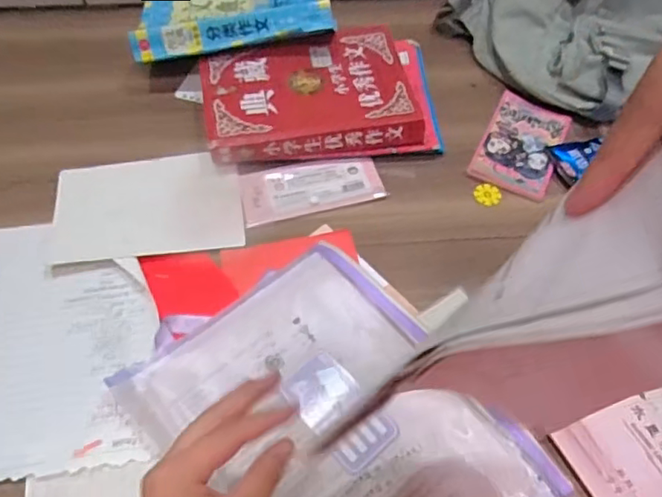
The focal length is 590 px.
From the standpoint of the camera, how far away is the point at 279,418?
0.352 m

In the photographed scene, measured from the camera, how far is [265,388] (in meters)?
0.380

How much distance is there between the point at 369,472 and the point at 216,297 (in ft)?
0.816

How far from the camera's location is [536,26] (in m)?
0.793

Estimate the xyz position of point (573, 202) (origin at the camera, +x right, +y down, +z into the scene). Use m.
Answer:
(0.095, -0.018, 0.231)

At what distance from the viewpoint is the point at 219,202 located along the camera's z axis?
692 millimetres

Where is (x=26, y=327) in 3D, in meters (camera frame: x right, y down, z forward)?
(-0.305, 0.079, 0.593)

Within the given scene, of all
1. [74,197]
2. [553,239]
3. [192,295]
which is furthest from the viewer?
[74,197]

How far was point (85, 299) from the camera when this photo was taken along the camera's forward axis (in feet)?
2.028

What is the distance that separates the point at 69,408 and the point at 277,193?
0.318m

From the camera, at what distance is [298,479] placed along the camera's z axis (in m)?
0.458

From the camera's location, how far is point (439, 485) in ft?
1.502

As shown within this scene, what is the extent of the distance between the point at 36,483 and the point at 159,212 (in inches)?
12.10

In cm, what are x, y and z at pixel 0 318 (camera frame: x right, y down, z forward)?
(-33.3, 7.1, 59.6)

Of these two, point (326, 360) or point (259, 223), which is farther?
point (259, 223)

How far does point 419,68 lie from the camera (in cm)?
81.6

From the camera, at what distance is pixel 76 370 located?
0.572m

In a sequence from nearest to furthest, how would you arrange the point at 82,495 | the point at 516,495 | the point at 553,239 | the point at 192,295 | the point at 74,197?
the point at 553,239, the point at 516,495, the point at 82,495, the point at 192,295, the point at 74,197

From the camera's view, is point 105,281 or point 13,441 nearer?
point 13,441

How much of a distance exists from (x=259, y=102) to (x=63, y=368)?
1.216ft

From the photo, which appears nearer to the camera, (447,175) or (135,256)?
(135,256)

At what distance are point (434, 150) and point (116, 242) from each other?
0.390 meters

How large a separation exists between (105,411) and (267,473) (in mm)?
269
